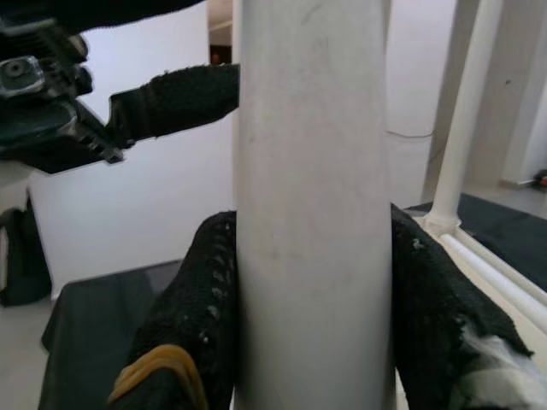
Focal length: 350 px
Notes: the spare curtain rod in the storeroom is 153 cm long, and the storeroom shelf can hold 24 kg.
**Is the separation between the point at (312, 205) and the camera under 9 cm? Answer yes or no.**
Yes

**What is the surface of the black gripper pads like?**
The black pads have a rough, bumpy, fabric-like texture.

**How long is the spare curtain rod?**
The spare curtain rod is 153 cm long.

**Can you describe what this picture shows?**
A close-up view from a gripper shows its black textured fingers around a thick white upright cylinder, in a room with pale walls and dark flat surfaces.

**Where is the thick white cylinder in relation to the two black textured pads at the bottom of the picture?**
The white cylinder is between the two black pads.

